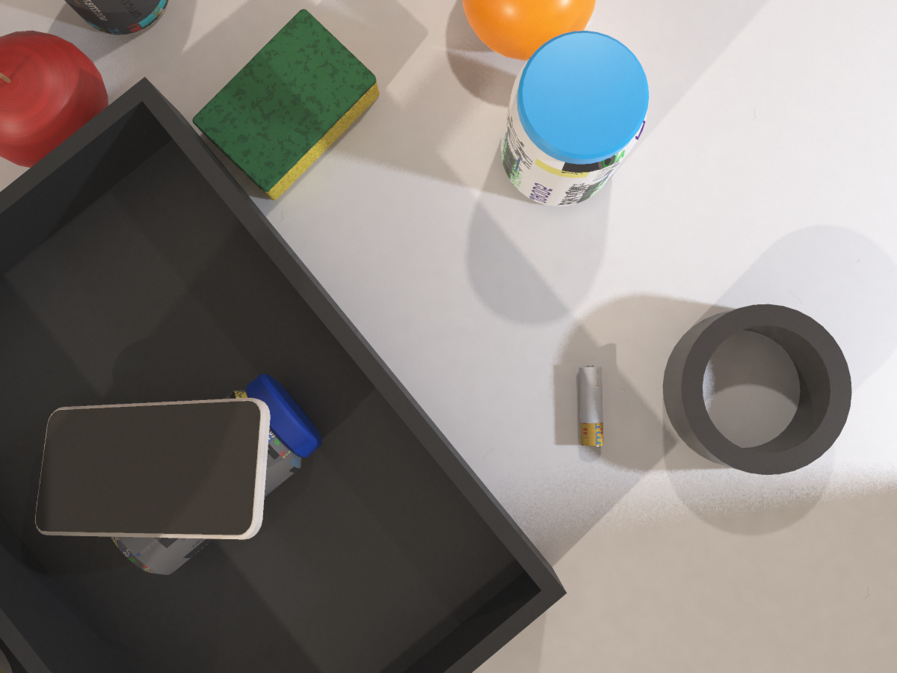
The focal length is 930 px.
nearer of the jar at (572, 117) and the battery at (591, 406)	the jar
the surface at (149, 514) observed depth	20.4 inches
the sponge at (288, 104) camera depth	22.8 inches
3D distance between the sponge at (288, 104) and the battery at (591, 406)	10.5 inches
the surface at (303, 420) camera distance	22.3 inches
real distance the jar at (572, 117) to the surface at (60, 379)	14.3 inches
